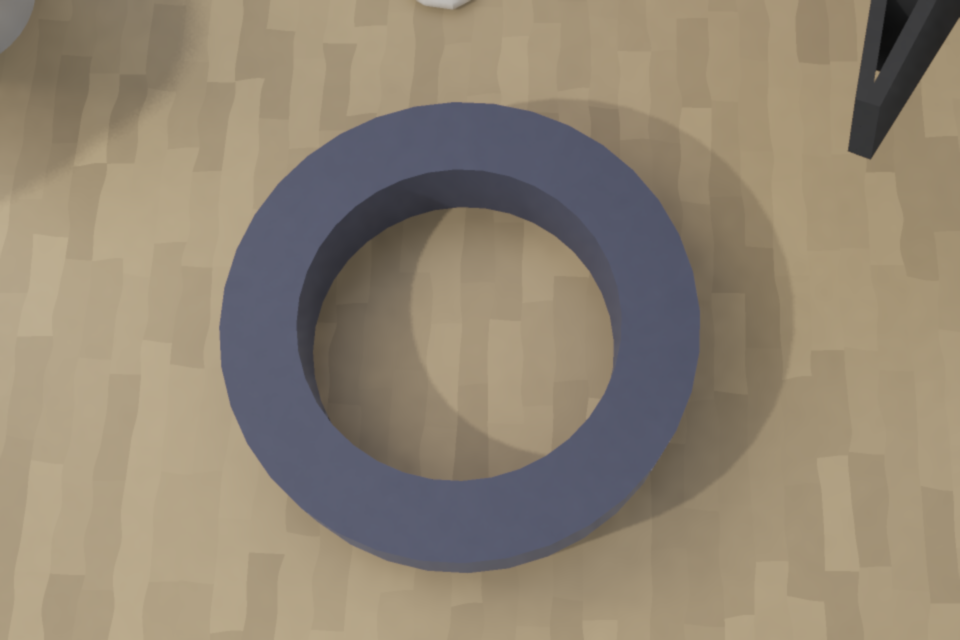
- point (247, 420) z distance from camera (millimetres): 274
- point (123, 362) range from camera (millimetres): 304
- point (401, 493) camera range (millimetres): 268
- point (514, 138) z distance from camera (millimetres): 292
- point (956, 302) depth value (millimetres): 302
